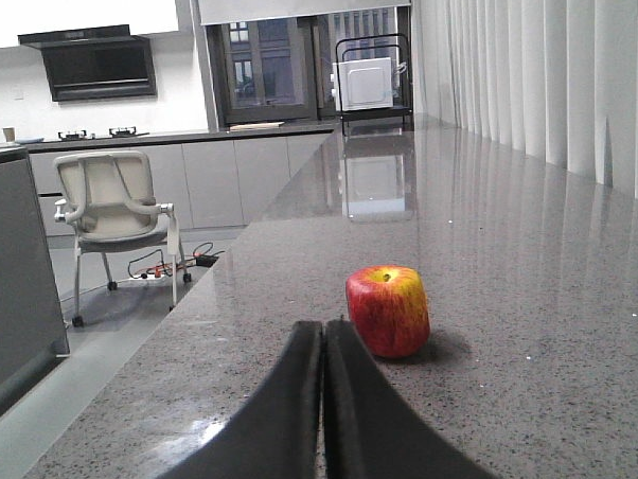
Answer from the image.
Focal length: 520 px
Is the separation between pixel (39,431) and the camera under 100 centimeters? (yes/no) No.
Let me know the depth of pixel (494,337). 43.8 centimeters.
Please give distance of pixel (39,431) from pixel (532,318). 189.0 centimeters.
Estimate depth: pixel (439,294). 54.0 centimeters.
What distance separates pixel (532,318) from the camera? 46.8 centimeters.
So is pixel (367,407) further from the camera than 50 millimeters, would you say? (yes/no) Yes.
